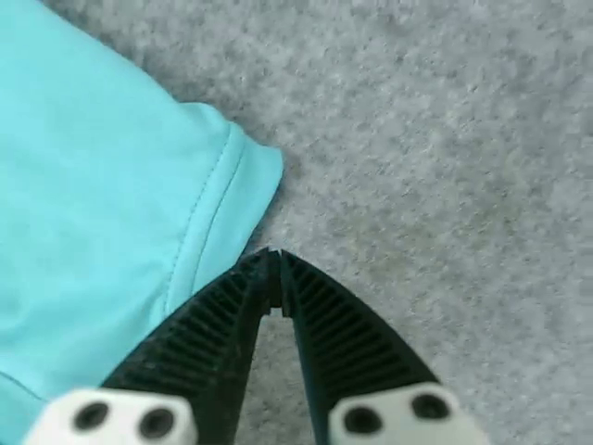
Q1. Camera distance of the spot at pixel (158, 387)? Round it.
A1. 0.08 metres.

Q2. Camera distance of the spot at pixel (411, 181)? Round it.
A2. 0.18 metres.

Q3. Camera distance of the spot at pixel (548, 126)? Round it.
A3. 0.18 metres.

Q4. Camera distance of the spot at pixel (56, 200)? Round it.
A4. 0.15 metres.

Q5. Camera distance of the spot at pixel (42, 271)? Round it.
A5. 0.15 metres.

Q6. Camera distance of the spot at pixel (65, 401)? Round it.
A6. 0.08 metres.

